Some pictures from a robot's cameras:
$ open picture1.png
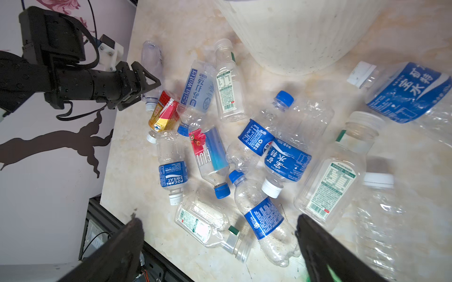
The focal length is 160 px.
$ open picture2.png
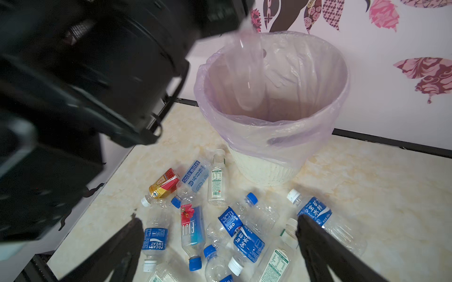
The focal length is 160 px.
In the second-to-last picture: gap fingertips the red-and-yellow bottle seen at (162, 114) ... 33.3 centimeters
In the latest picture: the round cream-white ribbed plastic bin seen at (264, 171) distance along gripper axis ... 23.6 centimeters
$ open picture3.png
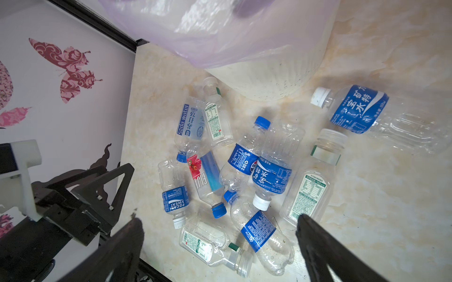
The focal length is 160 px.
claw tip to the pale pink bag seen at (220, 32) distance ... 12.3 centimeters
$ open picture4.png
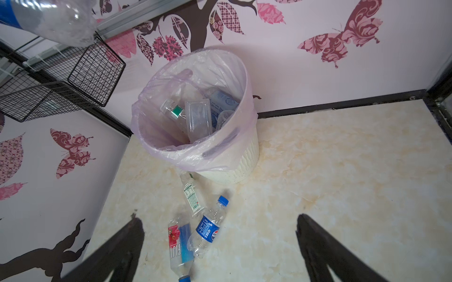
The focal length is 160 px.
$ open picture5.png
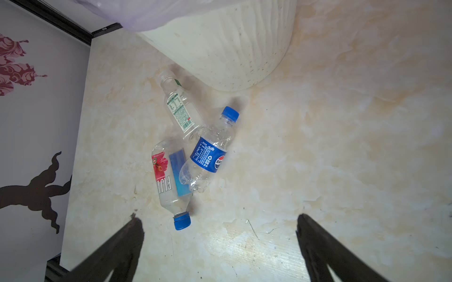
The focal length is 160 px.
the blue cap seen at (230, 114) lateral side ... right
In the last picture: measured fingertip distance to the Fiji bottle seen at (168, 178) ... 23.2 centimeters
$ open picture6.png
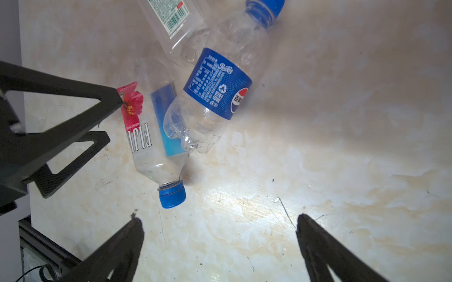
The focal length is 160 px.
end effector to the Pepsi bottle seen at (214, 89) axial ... 7.6 centimeters
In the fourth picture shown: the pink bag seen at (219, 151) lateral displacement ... right 0.4 centimeters
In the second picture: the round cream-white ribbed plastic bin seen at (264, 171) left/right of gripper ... right
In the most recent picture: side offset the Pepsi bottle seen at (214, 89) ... left 0.2 centimeters
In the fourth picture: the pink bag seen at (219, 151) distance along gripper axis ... 18.2 centimeters
